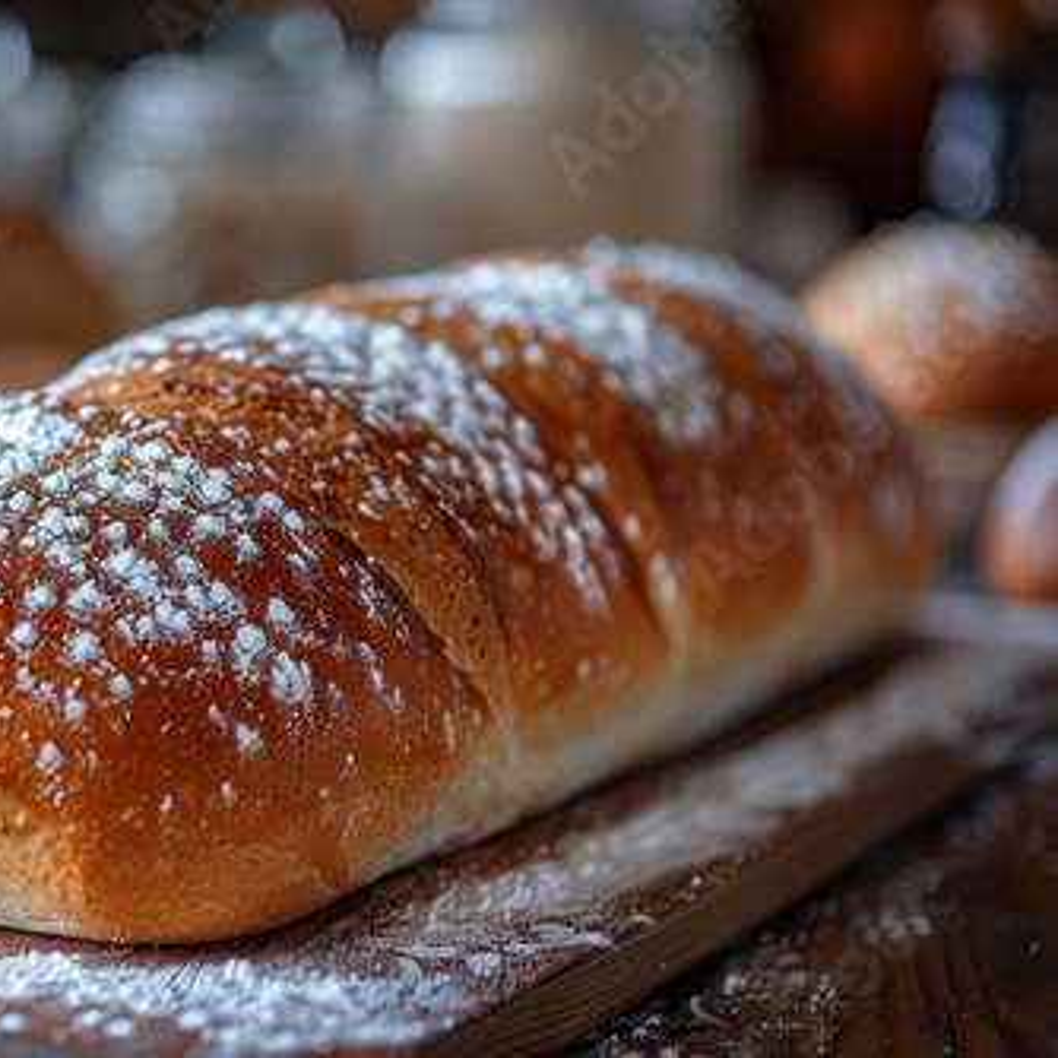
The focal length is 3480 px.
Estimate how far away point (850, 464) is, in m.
0.83
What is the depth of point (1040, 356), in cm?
109.4
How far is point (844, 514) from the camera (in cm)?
82.0
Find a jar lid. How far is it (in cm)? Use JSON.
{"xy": [235, 106], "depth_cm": 108.4}
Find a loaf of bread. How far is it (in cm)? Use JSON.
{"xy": [302, 597], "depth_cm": 68.1}
